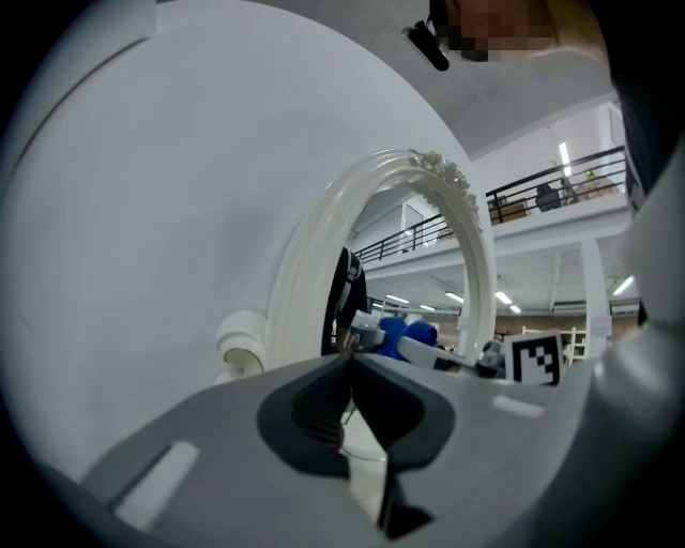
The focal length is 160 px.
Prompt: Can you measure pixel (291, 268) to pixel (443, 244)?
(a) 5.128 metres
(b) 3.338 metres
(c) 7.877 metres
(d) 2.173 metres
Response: b

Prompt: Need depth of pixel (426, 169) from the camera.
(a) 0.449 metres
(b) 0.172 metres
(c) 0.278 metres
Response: c

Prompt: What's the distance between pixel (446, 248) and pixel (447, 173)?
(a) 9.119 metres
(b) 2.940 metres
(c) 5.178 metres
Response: b

